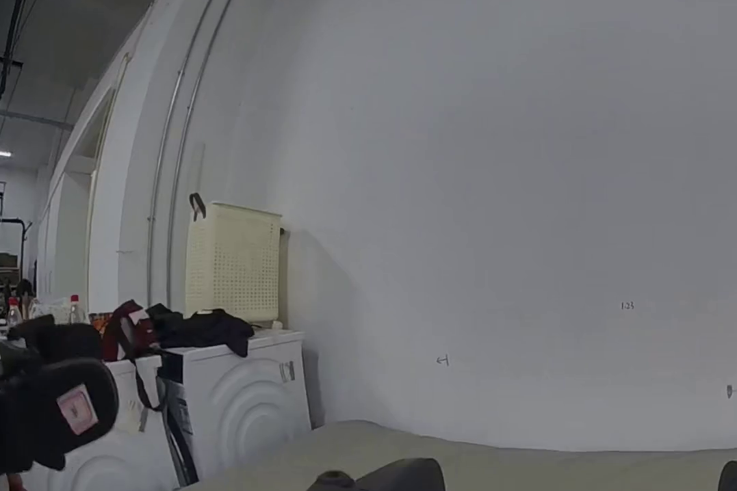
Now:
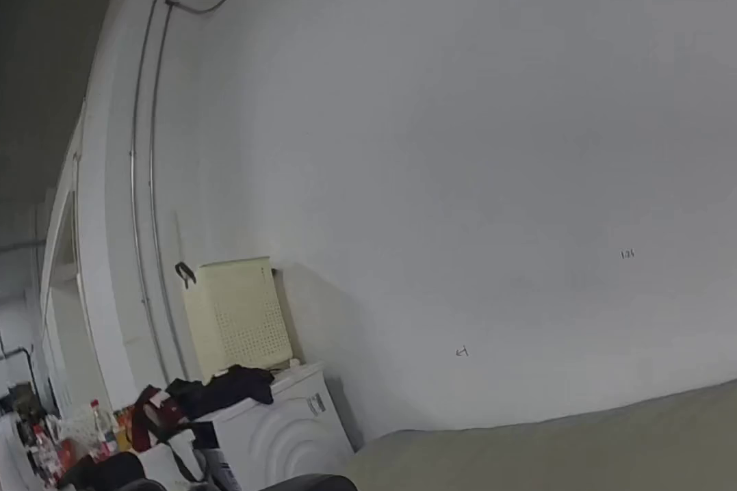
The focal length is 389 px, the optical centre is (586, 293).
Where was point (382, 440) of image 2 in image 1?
[342, 425]
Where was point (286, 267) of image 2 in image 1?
[294, 230]
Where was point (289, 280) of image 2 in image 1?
[294, 243]
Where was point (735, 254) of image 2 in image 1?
[731, 328]
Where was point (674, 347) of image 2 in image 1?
[651, 406]
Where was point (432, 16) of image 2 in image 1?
[498, 30]
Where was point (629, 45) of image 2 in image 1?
[676, 105]
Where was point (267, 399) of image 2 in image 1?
[241, 352]
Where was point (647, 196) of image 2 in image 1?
[659, 254]
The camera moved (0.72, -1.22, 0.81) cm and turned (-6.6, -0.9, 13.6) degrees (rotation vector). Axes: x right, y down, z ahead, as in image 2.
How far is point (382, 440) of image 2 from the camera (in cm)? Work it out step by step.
Match in image 1: (342, 425)
Lens distortion: too large to triangulate
Depth by eye ≈ 127.9 cm
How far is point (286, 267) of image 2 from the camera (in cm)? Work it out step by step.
Match in image 1: (294, 230)
Lens distortion: too large to triangulate
Depth by eye ≈ 138.1 cm
